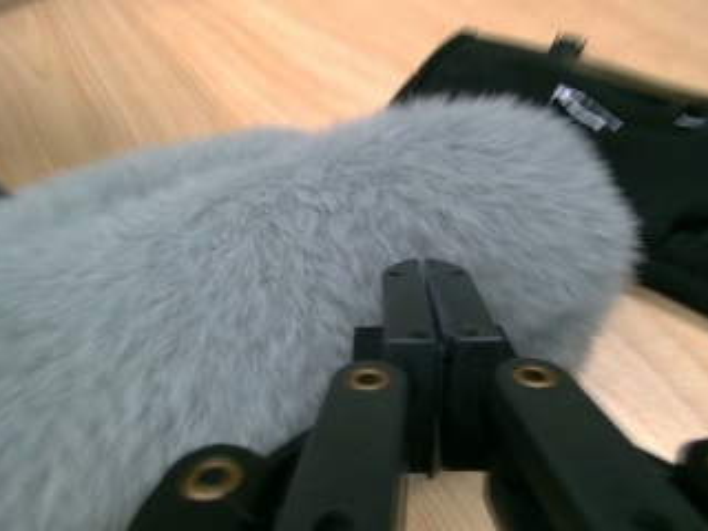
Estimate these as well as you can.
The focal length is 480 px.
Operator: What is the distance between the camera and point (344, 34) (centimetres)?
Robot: From where the picture was taken, point (344, 34) is about 23.9 centimetres away.
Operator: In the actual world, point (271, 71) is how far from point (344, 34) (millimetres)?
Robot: In the real scene, point (271, 71) and point (344, 34) are separated by 42 millimetres, point to point.
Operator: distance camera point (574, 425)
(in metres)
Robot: In this image, the depth of point (574, 425) is roughly 0.057 metres.
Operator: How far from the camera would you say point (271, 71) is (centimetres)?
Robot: From where the picture was taken, point (271, 71) is about 23.0 centimetres away.
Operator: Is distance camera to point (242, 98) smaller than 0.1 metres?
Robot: no
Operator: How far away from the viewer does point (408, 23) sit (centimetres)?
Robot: In camera coordinates, point (408, 23) has a depth of 23.9 centimetres.
